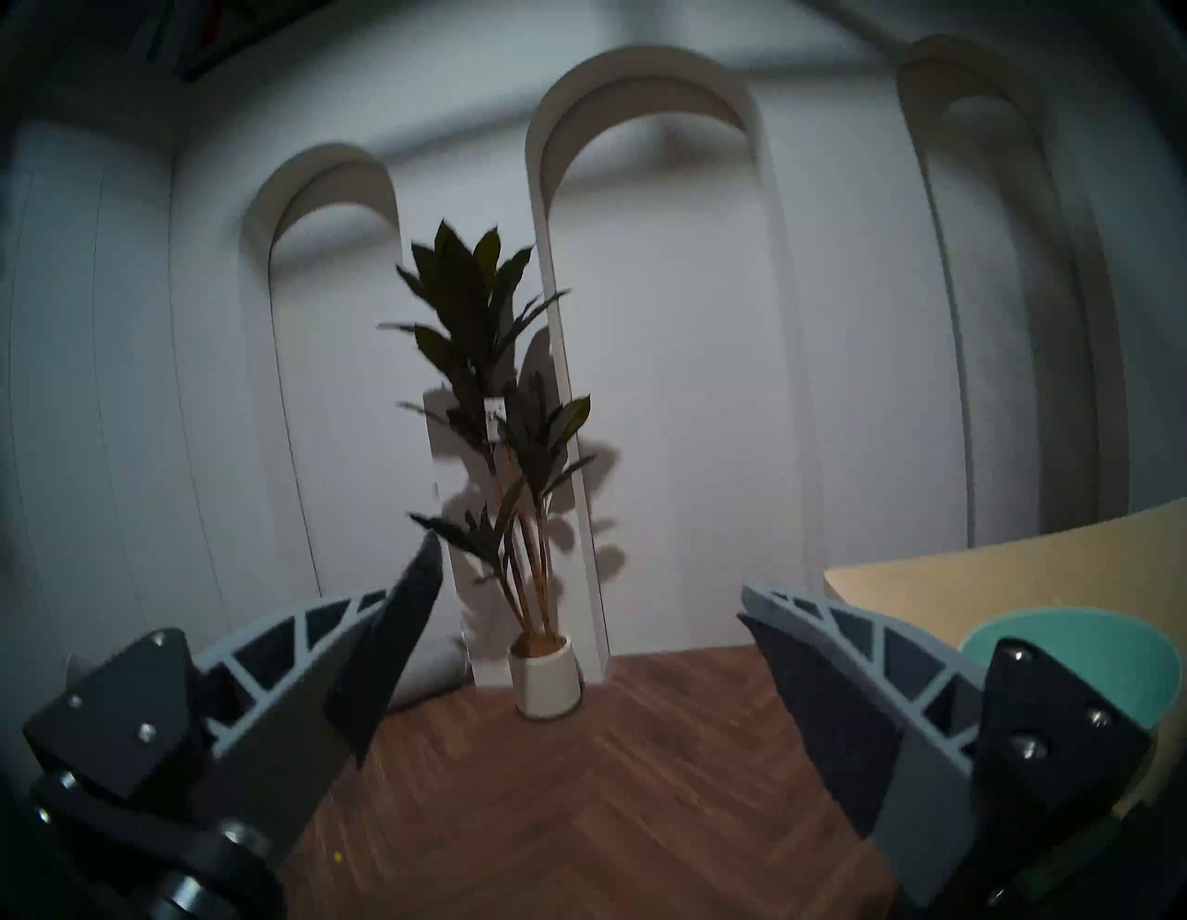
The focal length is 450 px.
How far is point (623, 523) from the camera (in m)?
1.711
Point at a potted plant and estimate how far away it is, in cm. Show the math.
Pixel: (500, 417)
Edge pixels: (466, 246), (540, 718)
Size in the image = √((540 - 466)² + (718 - 246)²) = 478 px
True size ≈ 143.1 cm
Depth = focal length · true size / size in the image = 450 · 143.1 / 478 = 134.7 cm
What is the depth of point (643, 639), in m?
1.739
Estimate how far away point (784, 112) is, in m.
1.287
